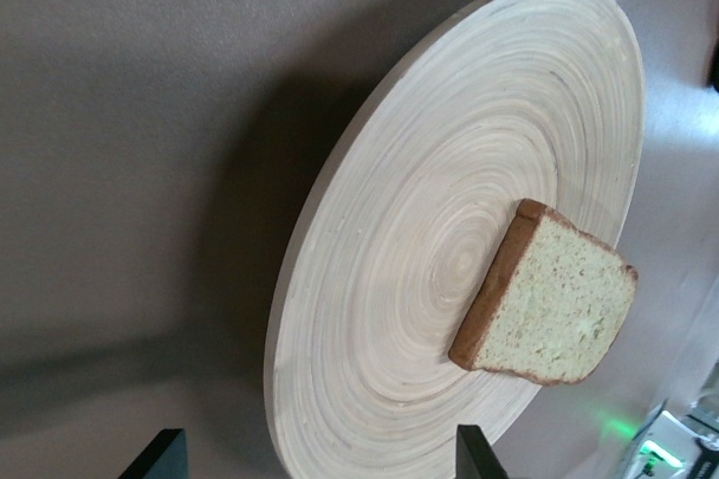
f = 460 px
finger alignment to the bread - right 0.143 meters, up 0.014 meters
distance camera to the bread - 0.313 meters
